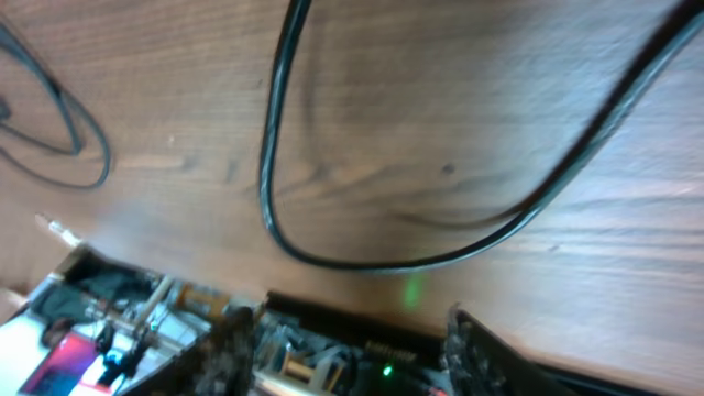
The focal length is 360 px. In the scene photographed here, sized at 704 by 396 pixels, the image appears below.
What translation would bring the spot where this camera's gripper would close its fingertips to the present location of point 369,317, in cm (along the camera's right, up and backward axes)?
(1.6, -7.6, -23.6)

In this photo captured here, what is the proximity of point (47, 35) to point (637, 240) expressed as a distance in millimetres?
280

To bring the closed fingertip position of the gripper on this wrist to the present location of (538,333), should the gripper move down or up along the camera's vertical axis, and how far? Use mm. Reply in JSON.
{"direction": "down", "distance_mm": 53}

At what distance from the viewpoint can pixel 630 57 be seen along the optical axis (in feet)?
0.29

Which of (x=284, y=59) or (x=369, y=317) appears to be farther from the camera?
(x=369, y=317)

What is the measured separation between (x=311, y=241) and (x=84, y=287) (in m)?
3.51

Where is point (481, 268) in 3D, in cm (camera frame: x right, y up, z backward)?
(6.9, -3.8, -19.2)

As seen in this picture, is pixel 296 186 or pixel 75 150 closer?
pixel 296 186

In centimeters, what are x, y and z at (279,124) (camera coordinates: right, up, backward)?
(-3.3, 3.3, -16.1)

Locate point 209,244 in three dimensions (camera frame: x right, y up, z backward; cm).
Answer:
(-13.8, -4.4, -34.4)

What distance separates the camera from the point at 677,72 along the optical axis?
8.7 centimetres

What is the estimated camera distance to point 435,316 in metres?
0.27

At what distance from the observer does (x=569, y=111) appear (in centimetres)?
10.6

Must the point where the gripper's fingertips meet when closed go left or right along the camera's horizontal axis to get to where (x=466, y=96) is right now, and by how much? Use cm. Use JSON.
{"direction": "right", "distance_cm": 3.8}

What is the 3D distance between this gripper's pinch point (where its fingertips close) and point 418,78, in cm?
7.9

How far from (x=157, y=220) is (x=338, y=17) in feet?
1.02

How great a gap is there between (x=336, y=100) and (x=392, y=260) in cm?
11.9

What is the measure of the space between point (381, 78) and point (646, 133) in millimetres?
81

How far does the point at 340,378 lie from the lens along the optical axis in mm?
305

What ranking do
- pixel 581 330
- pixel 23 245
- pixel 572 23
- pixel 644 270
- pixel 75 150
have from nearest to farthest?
pixel 572 23 → pixel 644 270 → pixel 581 330 → pixel 75 150 → pixel 23 245

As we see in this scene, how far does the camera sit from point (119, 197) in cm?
33.8

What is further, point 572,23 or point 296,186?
point 296,186

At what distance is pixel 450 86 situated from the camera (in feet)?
0.38

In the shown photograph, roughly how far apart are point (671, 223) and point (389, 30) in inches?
4.61

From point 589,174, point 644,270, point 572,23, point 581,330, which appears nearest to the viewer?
point 572,23

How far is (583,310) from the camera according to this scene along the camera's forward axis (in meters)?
0.19

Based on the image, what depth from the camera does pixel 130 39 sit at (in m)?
0.15
